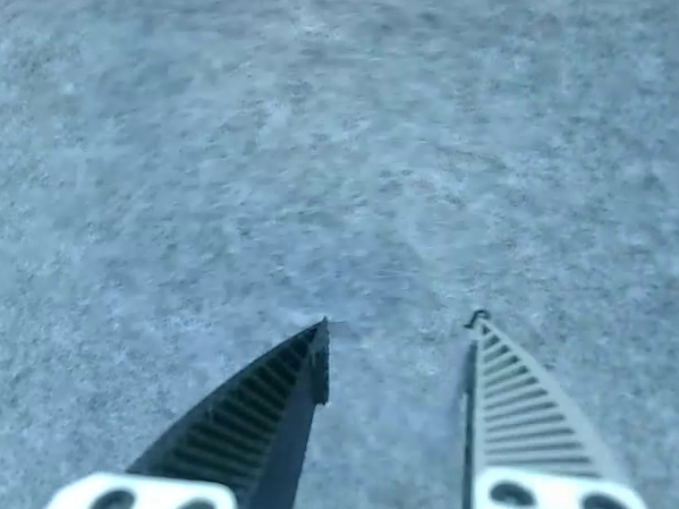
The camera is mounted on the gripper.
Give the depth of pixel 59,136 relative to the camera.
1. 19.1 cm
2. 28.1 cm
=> 1
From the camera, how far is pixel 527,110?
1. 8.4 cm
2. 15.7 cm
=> 2
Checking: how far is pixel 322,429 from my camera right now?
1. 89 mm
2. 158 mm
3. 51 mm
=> 2
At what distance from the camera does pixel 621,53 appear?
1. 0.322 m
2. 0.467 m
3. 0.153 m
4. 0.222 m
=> 3
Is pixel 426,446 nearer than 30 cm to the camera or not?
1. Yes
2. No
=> 1
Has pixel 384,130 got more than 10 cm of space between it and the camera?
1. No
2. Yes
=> 2
